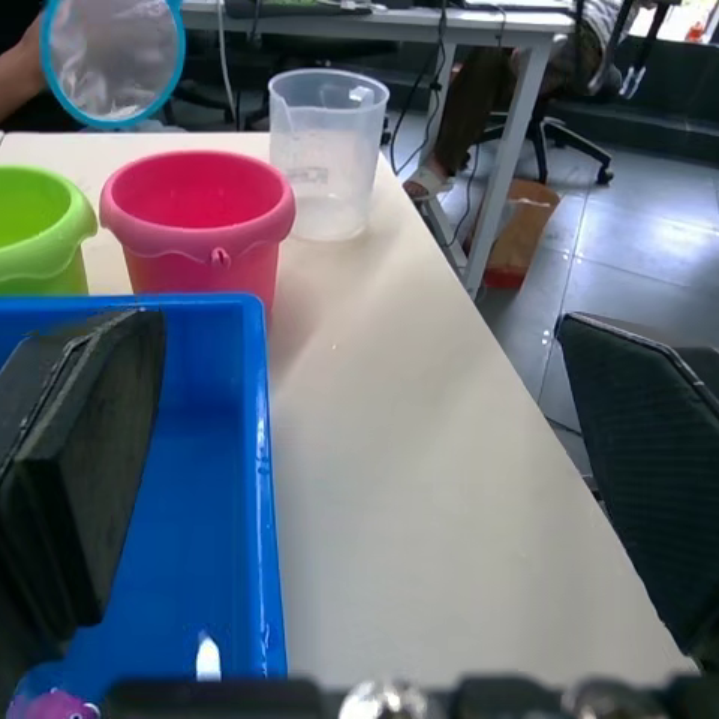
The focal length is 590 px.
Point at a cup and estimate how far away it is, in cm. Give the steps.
Pixel: (327, 155)
Opposite edges: (328, 69), (328, 240)
Size in pixels = 240 − 69 = 171 px
True size ≈ 13.7 cm
Distance = focal length × true size ÷ size in pixels = 590 × 13.7 ÷ 171 = 47.3 cm
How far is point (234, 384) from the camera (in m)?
0.32
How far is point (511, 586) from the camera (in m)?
0.27
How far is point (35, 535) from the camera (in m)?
0.06
